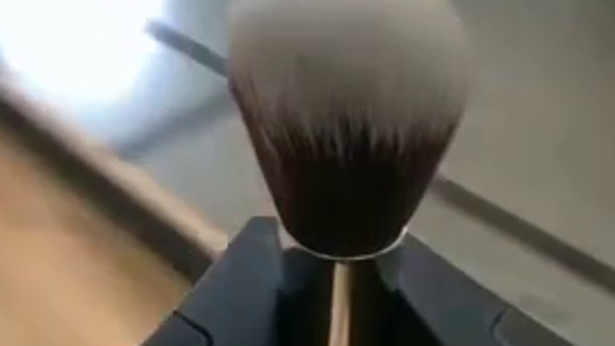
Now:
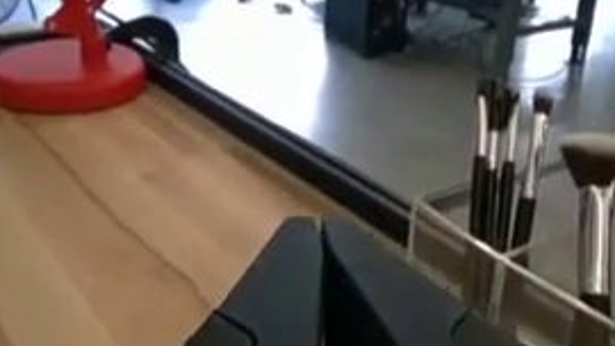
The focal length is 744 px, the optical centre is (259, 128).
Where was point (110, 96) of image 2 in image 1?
out of view
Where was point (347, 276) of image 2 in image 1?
on the gripper
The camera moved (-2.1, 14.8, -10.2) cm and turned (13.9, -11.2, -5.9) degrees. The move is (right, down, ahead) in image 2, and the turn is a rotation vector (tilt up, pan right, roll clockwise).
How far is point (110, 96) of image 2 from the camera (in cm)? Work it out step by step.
Same point in image 1: out of view, so can't triangulate
Depth by eye ≈ 65.5 cm
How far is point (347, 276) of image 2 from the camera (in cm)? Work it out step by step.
Same point in image 1: it moves with the camera, so can't triangulate
Depth by eye ≈ 8.6 cm
